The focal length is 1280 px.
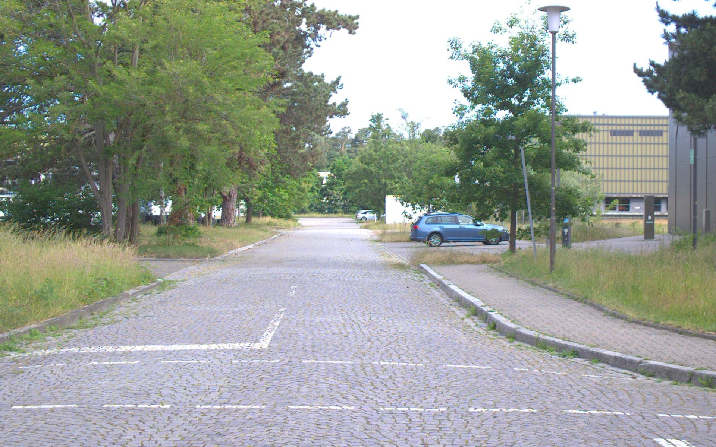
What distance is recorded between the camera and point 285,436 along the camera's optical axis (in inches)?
345

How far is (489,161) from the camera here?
34783 millimetres

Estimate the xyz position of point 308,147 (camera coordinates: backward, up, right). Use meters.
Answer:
(-71.52, 3.97, -2.61)

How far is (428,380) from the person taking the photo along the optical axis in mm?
11770

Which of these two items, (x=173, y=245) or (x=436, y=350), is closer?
(x=436, y=350)

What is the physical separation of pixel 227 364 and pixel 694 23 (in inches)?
713

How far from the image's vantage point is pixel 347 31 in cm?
5337

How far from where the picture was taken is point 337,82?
78.6m

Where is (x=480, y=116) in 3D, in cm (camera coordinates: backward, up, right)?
(-3581, 285, 349)

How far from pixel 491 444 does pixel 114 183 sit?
34598mm

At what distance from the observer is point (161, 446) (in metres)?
8.23

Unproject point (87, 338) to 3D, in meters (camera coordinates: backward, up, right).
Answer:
(-15.85, -1.47, -3.33)

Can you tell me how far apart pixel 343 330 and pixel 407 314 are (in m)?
3.21

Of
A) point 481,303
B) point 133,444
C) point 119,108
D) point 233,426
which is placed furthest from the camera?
point 119,108

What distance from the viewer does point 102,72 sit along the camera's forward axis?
41.7m

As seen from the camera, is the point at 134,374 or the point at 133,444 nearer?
the point at 133,444

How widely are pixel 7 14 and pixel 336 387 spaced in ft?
95.9

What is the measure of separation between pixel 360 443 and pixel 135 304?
14675 millimetres

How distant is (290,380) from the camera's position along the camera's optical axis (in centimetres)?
1147

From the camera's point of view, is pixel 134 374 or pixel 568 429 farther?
pixel 134 374

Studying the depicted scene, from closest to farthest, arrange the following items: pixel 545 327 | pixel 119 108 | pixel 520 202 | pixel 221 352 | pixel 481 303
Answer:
pixel 221 352 < pixel 545 327 < pixel 481 303 < pixel 520 202 < pixel 119 108

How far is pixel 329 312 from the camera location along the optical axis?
1907 cm

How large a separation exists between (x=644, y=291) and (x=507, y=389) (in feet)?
28.1
